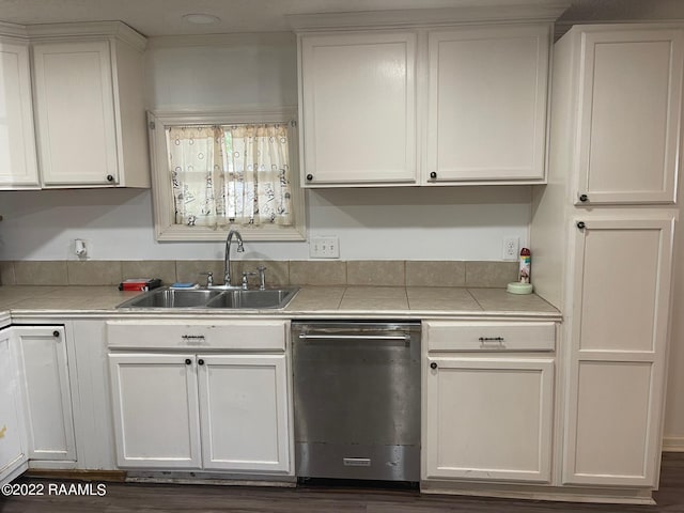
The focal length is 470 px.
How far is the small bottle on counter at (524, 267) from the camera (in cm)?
243.2
